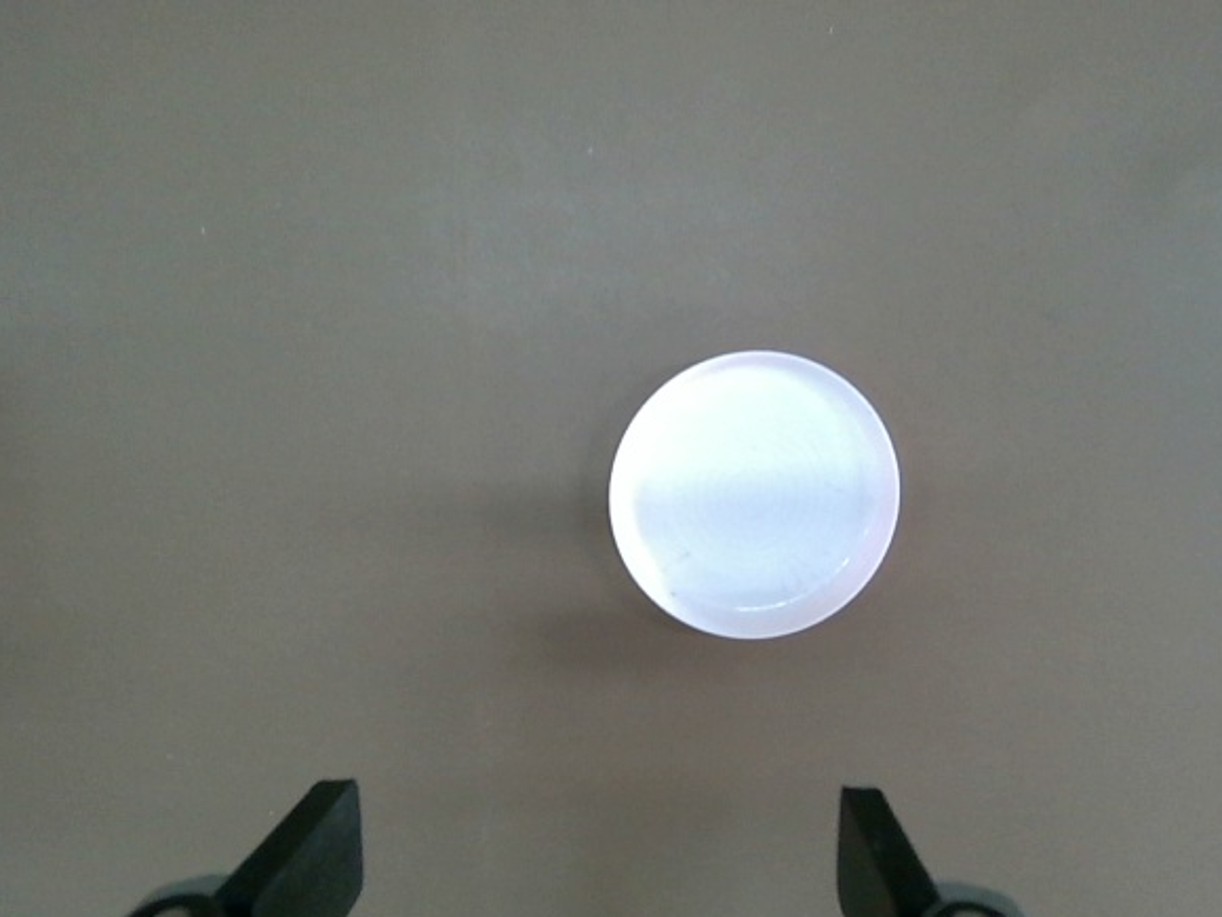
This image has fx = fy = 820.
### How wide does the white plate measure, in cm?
Just about 18.4 centimeters.

